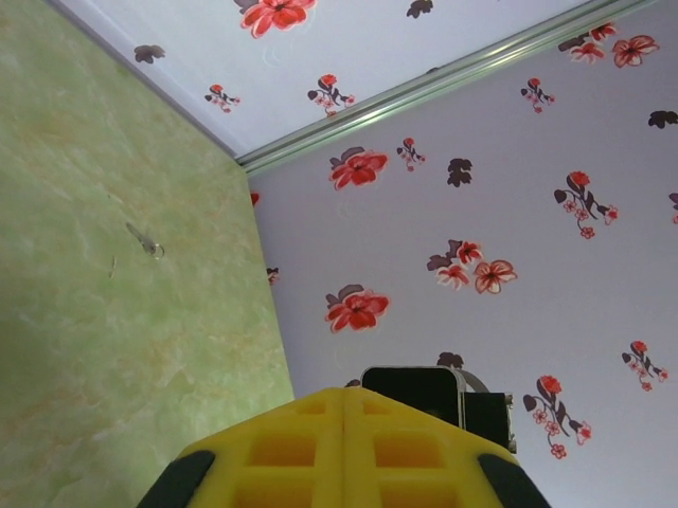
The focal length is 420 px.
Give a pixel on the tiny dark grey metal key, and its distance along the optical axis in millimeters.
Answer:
(145, 242), 472 millimeters

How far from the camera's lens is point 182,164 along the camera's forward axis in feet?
2.012

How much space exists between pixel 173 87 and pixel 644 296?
2.617ft

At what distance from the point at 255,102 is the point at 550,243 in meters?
0.559

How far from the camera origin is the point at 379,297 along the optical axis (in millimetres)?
743

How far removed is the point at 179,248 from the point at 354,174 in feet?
1.302

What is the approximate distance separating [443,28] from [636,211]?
433 mm

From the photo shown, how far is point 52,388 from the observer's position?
1.018 feet

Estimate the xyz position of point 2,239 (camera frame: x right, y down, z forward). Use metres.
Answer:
(-0.256, -0.011, 0.314)

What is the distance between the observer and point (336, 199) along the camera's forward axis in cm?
81.5

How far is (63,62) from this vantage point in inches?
17.49

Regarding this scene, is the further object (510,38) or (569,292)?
(510,38)

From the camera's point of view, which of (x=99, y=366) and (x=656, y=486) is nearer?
(x=99, y=366)

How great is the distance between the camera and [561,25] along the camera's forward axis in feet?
2.410

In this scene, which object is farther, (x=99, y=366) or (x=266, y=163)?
(x=266, y=163)

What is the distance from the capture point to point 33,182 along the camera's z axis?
1.174ft

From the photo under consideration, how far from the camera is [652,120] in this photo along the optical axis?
2.239 feet

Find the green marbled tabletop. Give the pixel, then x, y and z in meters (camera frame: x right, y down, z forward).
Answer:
[85, 349], at (-0.215, 0.081, 0.349)

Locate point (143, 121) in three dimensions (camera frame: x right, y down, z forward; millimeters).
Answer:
(-262, -177, 553)
